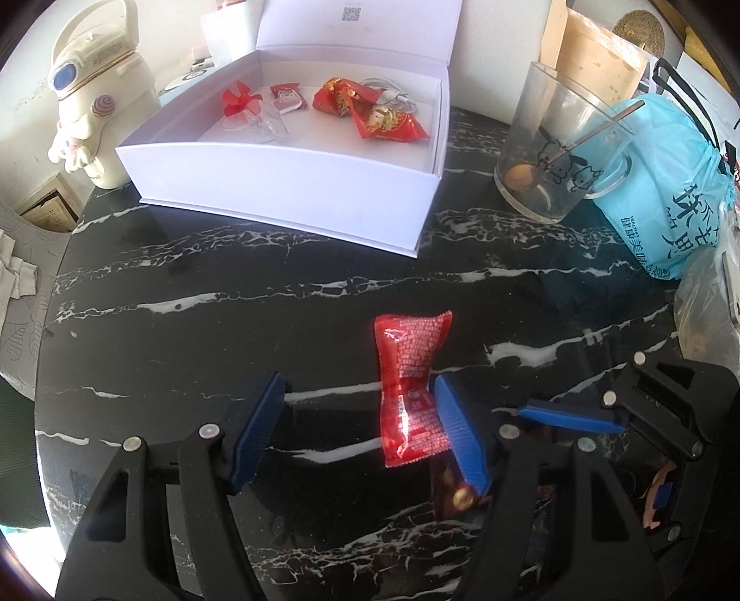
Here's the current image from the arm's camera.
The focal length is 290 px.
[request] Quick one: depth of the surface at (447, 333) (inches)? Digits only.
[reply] 5.7
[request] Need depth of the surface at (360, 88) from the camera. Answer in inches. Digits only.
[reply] 7.8
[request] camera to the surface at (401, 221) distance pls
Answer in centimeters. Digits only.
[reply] 14.3
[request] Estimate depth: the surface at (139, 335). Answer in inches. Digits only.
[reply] 5.1
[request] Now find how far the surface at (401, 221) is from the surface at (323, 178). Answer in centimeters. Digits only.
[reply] 4.6
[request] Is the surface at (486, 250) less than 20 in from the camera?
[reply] Yes.
